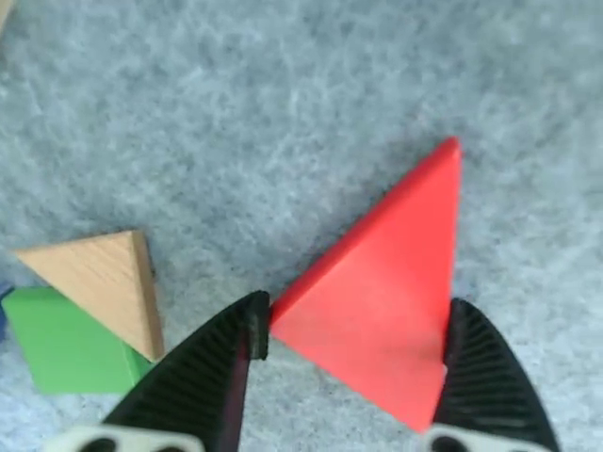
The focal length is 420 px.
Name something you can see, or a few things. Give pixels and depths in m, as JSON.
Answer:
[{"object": "red triangle", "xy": [377, 311], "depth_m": 0.106}]

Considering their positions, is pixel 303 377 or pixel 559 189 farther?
pixel 303 377

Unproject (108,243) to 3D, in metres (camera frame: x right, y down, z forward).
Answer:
(-0.052, 0.004, 0.110)

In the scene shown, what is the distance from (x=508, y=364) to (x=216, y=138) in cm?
8.2

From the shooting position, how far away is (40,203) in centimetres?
11.7

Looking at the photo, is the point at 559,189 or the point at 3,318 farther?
the point at 3,318

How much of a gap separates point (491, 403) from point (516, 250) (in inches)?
1.60

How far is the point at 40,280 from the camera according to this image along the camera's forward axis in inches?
5.11

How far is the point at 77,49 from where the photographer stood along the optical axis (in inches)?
3.76

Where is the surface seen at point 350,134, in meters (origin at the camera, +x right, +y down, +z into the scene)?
(0.009, -0.021, 0.097)

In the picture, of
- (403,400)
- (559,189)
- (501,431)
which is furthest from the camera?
(403,400)

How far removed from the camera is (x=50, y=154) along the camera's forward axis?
0.109 metres

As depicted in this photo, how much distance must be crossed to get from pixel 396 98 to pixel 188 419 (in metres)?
0.077

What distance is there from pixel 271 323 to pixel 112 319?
0.142ft

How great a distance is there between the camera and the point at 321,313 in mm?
107

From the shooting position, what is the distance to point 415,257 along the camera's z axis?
3.85 inches

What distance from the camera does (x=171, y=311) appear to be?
0.130m

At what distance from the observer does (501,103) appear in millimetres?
90
